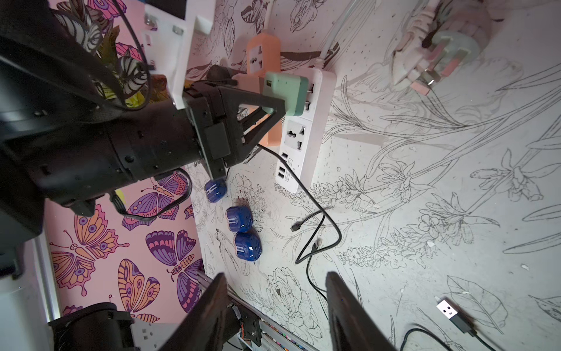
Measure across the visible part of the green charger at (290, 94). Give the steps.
Actual span: about 5.0 cm
Edges: (262, 90), (306, 97)
Apparent span = sqrt((306 - 262)^2 + (97 - 90)^2) = 45 px
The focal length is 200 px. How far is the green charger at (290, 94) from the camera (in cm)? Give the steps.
Distance from the camera = focal length * actual span / apparent span = 200 * 5.0 / 45 = 22.2 cm
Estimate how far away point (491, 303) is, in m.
0.174
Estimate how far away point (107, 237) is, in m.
0.641
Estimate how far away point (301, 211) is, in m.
0.327
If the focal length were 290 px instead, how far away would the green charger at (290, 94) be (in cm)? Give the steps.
Distance from the camera = focal length * actual span / apparent span = 290 * 5.0 / 45 = 32.2 cm
